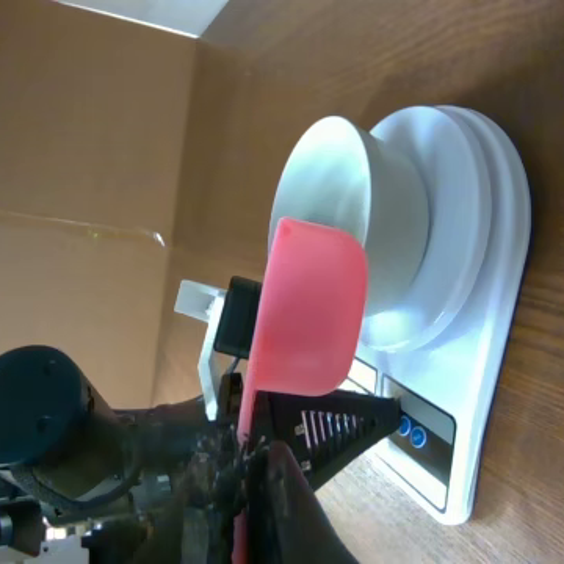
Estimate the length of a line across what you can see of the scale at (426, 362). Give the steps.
Physical size ≈ 21.7 cm
Opposite edges: (418, 502), (457, 109)
Size in pixels = √((457 - 418)² + (502 - 109)²) = 395 px
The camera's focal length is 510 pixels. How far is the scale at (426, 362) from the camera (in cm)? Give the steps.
Depth = focal length × physical size / size in pixels = 510 × 21.7 / 395 = 28.0 cm
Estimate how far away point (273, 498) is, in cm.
6.8
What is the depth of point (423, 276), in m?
0.265
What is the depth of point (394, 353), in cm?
30.7
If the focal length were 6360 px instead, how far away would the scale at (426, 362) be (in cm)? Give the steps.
Depth = focal length × physical size / size in pixels = 6360 × 21.7 / 395 = 349.4 cm
